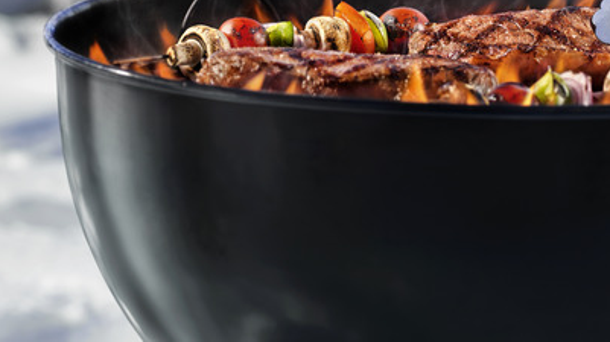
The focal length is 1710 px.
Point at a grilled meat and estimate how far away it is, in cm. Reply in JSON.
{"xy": [349, 75], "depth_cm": 102.0}
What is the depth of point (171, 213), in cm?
96.0
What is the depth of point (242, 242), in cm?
94.2
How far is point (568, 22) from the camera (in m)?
1.169
